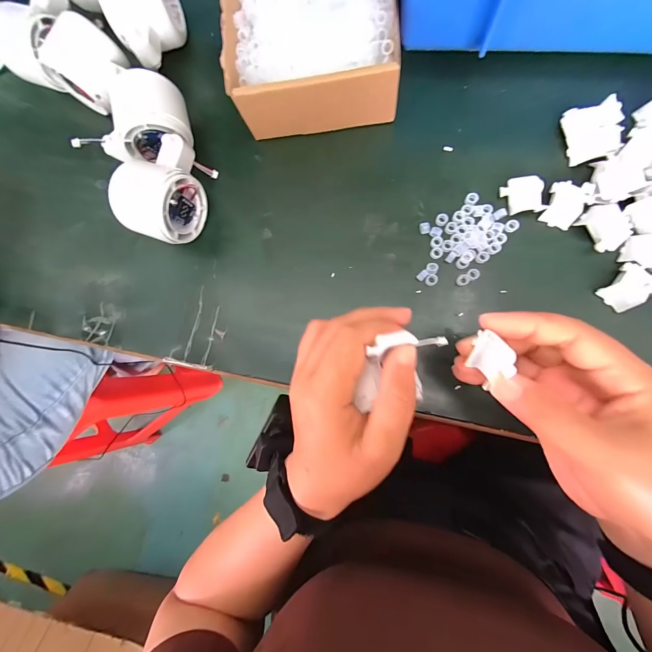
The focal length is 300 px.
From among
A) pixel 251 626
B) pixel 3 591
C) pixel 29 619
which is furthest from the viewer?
pixel 3 591

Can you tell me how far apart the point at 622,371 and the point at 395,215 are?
0.18m

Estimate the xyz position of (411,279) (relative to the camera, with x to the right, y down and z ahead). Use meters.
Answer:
(0.072, -0.038, 0.250)

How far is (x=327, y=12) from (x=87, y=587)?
4.795 ft

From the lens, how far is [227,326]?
0.27 metres

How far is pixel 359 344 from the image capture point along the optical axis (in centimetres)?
17.1

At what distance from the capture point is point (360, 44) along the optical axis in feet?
0.77

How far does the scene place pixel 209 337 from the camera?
269 millimetres

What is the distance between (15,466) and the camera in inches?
19.40

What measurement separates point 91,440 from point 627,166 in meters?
1.24

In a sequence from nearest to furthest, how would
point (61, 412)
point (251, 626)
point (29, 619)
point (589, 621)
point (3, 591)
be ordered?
point (251, 626), point (589, 621), point (61, 412), point (29, 619), point (3, 591)

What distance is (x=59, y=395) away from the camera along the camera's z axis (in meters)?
0.50

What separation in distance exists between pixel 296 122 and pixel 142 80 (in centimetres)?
13.3

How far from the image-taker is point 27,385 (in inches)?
18.64

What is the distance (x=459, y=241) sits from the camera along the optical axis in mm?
246

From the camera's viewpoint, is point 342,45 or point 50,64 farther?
point 50,64

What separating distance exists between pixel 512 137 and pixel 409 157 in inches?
3.33

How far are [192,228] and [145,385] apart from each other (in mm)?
642

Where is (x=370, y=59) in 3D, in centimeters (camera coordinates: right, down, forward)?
(3.4, -20.7, 23.4)

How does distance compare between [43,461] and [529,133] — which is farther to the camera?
[43,461]

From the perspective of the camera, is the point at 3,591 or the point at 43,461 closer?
the point at 43,461

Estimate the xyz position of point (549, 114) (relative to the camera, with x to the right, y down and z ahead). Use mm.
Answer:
(184, -175, 248)

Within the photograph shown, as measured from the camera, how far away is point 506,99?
10.04 inches
